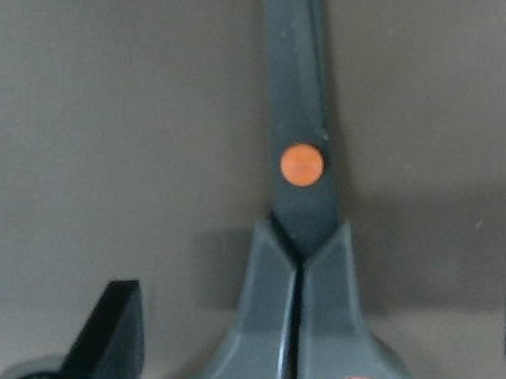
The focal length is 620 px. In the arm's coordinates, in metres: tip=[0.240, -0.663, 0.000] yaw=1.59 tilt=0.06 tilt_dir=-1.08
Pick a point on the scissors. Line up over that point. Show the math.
Scissors: pixel (300, 345)
Where the gripper would land: (320, 343)
Gap right in the picture ≈ -0.005 m
Gap up in the picture ≈ 0.001 m
Picture right, in the arm's axes = (cos(yaw), sin(yaw)) = (cos(1.59), sin(1.59)) = (-0.019, 1.000)
Picture up, in the arm's axes = (-sin(yaw), cos(yaw)) = (-1.000, -0.019)
Move = gap right · picture right + gap up · picture up = -0.005 · (-0.019, 1.000) + 0.001 · (-1.000, -0.019) = (-0.001, -0.005) m
Goal = tip + move = (0.240, -0.663) + (-0.001, -0.005) = (0.239, -0.668) m
Distance to move = √((-0.001)² + (-0.005)²) = 0.005 m
Lined up before the move (within 0.02 m)? 0.005 < 0.02, so yes
